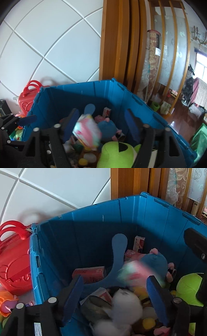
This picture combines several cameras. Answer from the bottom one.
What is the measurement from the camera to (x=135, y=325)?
22.5 centimetres

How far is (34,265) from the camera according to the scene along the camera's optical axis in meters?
0.17

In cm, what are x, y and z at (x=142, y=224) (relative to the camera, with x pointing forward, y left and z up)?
(44.3, -15.6, 10.7)

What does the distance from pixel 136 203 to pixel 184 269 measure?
0.30 m

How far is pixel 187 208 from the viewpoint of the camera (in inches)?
42.40

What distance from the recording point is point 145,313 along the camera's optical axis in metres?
0.24

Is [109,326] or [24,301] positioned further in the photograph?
[24,301]

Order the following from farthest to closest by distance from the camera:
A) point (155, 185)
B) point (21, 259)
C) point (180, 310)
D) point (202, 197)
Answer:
point (202, 197)
point (155, 185)
point (21, 259)
point (180, 310)

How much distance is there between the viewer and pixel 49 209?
485mm

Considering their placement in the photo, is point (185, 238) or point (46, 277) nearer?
point (185, 238)

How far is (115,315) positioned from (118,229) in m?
0.30

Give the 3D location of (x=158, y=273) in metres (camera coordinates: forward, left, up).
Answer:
(0.313, -0.157, -0.063)

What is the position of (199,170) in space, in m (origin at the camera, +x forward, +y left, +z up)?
(0.662, -0.947, 0.815)

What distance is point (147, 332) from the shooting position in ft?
0.66

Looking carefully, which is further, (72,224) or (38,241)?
(72,224)

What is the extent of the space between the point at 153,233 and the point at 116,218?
0.15 m

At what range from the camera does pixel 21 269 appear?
368mm

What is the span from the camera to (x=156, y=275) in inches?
12.21

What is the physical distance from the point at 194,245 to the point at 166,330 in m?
0.19

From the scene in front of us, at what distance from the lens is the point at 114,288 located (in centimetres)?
35.7

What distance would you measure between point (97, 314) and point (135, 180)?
629 millimetres

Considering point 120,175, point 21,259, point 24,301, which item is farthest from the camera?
point 120,175

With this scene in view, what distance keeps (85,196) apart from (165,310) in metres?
0.61
